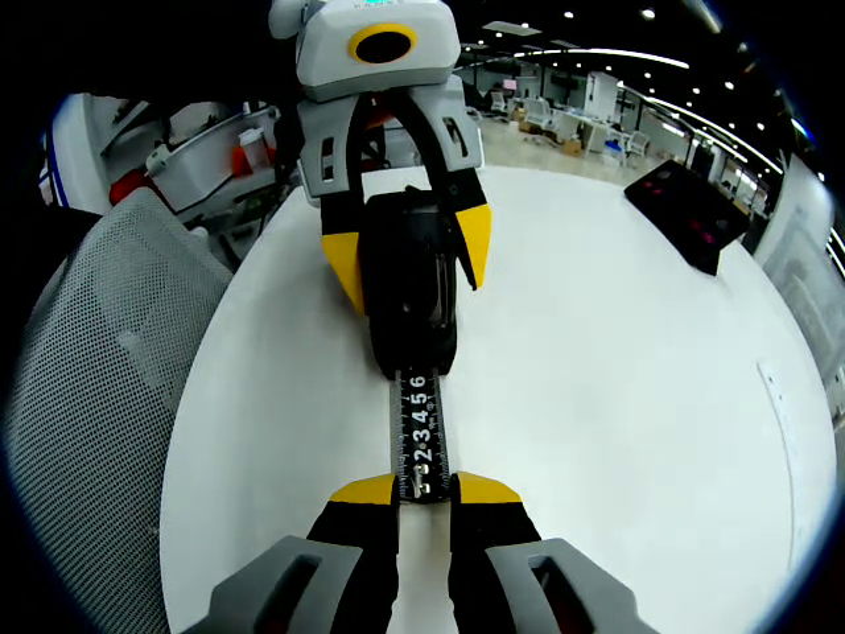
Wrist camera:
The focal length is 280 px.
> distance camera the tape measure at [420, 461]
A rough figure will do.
12 centimetres.
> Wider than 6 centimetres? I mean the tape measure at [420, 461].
No.
